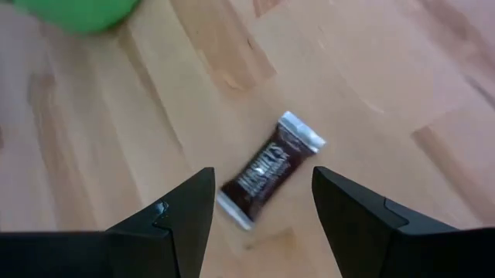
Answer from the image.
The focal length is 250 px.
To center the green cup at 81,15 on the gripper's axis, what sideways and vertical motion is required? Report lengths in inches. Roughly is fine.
Left 6 in; up 3 in.

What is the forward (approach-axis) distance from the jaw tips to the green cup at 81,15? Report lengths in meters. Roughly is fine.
About 0.12 m.

